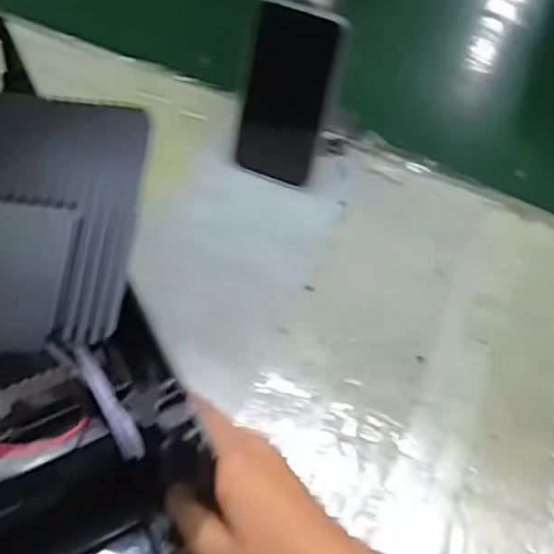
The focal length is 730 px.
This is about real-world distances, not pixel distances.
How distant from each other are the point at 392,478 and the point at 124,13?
3.222 feet

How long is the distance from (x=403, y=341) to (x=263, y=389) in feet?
0.356

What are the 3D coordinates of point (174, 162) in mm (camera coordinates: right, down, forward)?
(-84, -94, 598)

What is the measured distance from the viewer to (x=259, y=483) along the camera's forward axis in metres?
0.388

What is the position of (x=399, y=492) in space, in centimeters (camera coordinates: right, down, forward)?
(7.8, 13.6, 47.6)

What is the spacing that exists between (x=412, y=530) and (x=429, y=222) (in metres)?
0.236

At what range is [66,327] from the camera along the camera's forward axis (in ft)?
1.118

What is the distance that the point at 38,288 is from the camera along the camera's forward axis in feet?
1.123

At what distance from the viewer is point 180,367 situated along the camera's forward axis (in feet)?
1.654

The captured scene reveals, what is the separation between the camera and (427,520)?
465 millimetres

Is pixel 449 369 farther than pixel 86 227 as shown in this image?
Yes

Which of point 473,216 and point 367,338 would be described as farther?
point 473,216

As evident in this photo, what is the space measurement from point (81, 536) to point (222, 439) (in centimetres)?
11.2

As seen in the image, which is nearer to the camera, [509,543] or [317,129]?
[509,543]

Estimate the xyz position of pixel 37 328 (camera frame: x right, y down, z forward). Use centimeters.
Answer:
(-10.9, 2.3, 33.7)

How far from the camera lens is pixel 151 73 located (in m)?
0.666

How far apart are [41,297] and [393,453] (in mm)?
259

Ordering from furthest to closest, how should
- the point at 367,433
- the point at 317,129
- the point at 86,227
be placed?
1. the point at 317,129
2. the point at 367,433
3. the point at 86,227

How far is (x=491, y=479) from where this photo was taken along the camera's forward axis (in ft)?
1.571

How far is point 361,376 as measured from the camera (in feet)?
1.699

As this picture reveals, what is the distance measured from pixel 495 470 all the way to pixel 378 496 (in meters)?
0.078

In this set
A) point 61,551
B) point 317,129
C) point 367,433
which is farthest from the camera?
point 317,129

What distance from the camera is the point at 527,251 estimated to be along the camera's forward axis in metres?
0.583
